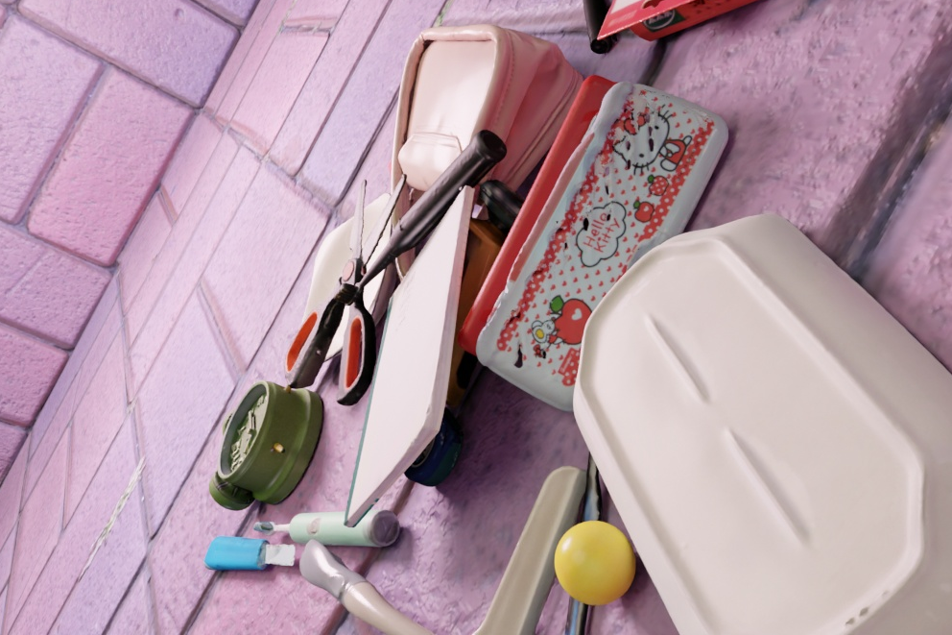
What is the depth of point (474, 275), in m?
0.616
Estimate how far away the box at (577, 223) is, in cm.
56.7
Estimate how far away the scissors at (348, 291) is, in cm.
78.3
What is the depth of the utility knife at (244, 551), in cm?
81.8
